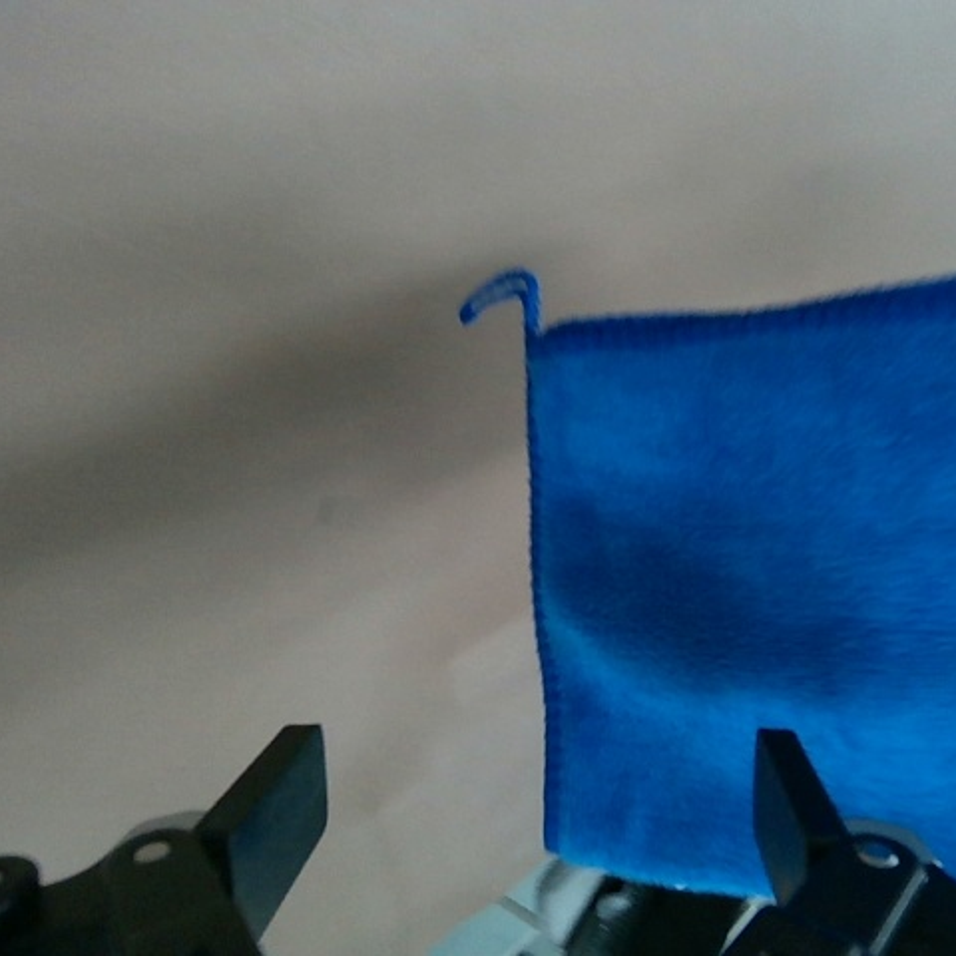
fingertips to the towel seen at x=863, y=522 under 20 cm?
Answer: yes
